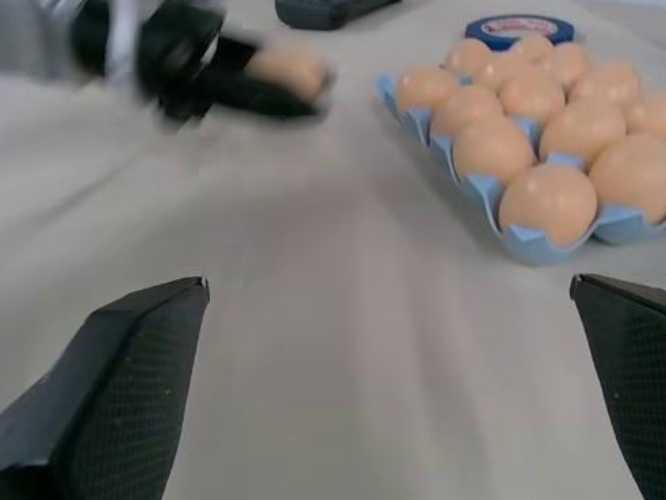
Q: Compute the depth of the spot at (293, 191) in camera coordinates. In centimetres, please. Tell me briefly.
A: Looks like 33.6cm.
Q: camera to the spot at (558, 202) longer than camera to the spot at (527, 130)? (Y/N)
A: N
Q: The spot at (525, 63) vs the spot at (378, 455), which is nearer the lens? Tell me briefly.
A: It looks like the spot at (378, 455) is nearer.
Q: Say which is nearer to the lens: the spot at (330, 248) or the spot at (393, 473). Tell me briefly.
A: That's the spot at (393, 473).
